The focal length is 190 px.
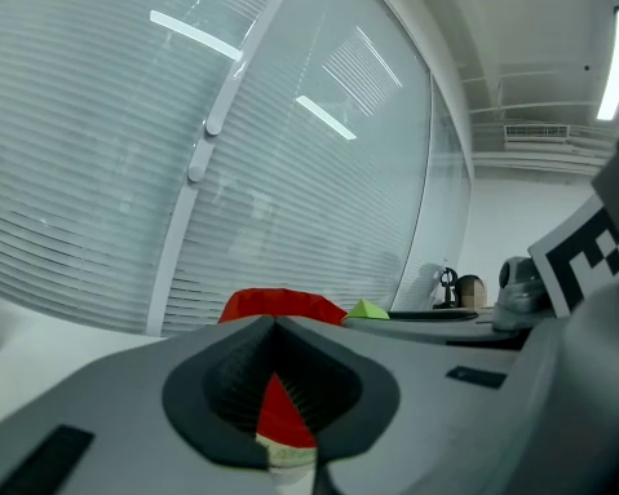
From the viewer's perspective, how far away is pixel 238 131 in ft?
1.09

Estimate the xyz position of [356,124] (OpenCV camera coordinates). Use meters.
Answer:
(0.164, -0.387, 0.556)

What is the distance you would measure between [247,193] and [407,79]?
1046 mm

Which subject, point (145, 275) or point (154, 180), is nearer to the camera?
point (154, 180)

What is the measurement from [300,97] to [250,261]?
1.407 ft

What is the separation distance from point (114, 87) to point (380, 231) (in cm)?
90.0

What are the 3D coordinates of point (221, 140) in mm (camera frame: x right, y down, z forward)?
(-167, -209, 316)

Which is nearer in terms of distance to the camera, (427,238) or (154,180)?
(154,180)

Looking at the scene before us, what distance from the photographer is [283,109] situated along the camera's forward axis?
385 mm

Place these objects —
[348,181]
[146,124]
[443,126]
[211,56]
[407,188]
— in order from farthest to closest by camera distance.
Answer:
[443,126] > [407,188] > [348,181] > [211,56] > [146,124]

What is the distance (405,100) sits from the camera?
752 mm

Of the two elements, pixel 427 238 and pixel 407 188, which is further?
pixel 427 238

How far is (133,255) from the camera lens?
27.0 centimetres

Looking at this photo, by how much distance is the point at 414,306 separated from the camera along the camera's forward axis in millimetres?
1393

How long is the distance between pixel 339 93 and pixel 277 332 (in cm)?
64.0

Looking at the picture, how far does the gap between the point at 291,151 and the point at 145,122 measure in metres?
0.32

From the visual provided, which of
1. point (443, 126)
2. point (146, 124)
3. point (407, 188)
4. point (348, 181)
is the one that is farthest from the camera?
point (443, 126)

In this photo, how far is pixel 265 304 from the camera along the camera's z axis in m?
0.26

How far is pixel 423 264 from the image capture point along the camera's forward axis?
1274mm

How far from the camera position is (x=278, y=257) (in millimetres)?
484

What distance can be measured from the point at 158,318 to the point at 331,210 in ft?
1.67

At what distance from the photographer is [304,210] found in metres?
0.50

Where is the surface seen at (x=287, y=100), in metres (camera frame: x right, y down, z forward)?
(-0.041, -0.350, 0.384)
